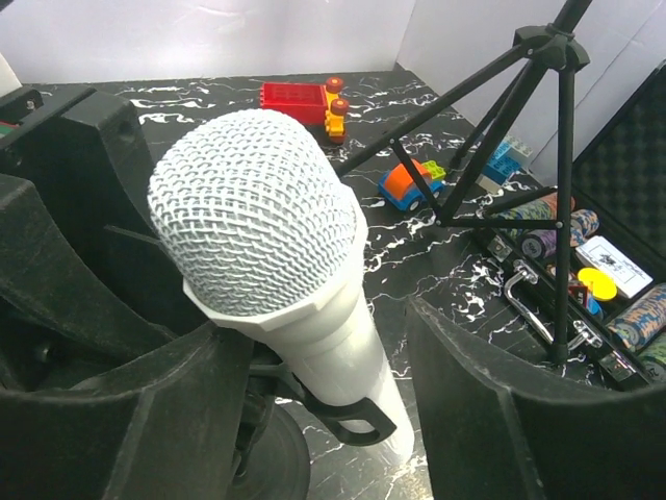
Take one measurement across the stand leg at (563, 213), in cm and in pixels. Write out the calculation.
Actual size: about 29.9 cm
Opposite edges: (559, 363), (567, 70)
Size in the image = sqrt((567 - 559)^2 + (363 - 70)^2) = 293 px
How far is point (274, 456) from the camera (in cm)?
32.1
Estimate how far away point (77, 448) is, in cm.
5.0
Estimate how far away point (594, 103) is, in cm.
61.7
